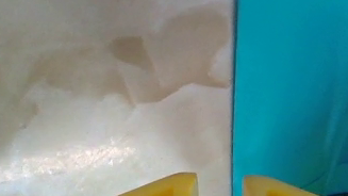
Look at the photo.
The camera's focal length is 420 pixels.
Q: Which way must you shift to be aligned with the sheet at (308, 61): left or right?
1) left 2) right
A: 2
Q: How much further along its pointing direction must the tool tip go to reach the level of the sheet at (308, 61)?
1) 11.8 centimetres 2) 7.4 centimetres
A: 2
